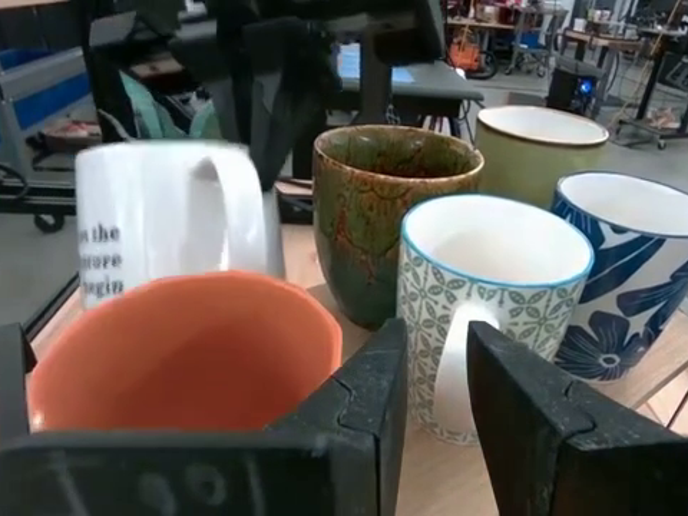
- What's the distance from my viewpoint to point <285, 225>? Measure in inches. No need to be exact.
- Close to 31 inches.
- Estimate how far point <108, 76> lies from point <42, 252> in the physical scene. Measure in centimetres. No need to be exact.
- I'd say 231 centimetres.
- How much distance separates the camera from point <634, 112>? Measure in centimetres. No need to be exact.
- Estimated at 516 centimetres.
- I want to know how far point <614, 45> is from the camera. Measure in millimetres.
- It's about 4902 millimetres away.
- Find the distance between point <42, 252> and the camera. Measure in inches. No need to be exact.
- 102 inches, roughly.
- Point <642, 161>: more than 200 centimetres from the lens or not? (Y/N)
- Y.
